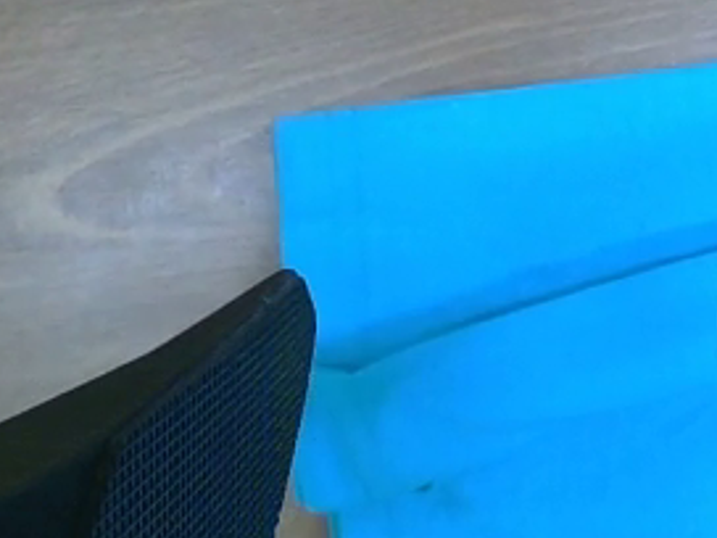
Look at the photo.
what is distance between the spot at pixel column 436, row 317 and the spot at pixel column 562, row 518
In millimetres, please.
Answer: 58 millimeters
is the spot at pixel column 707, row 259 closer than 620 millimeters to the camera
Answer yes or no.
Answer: Yes
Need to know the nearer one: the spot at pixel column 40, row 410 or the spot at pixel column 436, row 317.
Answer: The spot at pixel column 40, row 410
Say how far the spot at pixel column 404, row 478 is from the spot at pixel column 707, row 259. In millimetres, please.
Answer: 92 millimeters
